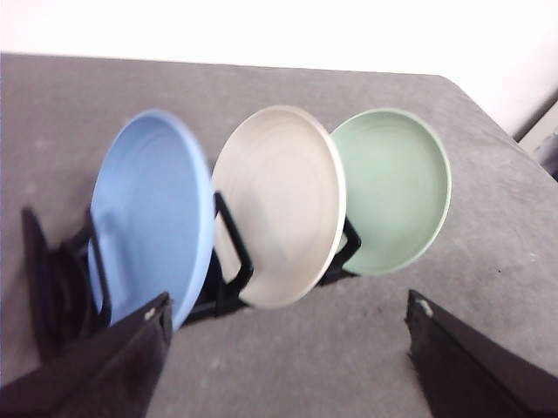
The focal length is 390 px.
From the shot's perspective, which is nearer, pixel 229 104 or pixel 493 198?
pixel 229 104

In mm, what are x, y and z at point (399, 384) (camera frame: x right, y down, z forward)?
(123, 198, 447)

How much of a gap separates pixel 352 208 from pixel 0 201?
0.41m

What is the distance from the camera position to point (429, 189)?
449 mm

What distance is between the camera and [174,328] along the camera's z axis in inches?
11.34

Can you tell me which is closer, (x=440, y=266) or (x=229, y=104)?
(x=440, y=266)

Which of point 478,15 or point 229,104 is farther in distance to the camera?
point 478,15

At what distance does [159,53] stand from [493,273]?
0.66m

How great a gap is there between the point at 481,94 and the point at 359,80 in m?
0.54

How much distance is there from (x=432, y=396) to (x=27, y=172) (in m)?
0.51

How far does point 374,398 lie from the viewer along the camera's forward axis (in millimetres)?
427

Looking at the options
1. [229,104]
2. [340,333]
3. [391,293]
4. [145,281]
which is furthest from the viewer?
[229,104]

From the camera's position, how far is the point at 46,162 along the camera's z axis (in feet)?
1.60

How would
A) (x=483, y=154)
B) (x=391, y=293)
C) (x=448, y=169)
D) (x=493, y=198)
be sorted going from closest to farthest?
(x=448, y=169), (x=391, y=293), (x=493, y=198), (x=483, y=154)

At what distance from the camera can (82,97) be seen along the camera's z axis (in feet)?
1.89

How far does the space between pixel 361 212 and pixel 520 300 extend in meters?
0.30

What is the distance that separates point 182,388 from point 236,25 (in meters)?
0.59

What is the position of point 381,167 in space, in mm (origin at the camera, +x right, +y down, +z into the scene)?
(116, -52, 504)

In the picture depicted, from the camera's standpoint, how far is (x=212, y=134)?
0.61 meters

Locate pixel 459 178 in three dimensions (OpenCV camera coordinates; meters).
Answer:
(0.326, -0.057, 0.764)

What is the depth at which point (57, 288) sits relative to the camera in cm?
37.8

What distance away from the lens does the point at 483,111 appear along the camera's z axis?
100.4 centimetres

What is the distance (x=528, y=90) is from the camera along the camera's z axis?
4.275 feet
